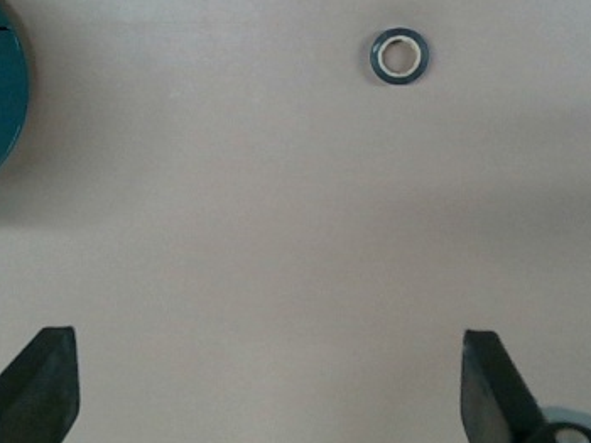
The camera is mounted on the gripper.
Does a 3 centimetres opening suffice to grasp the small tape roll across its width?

No.

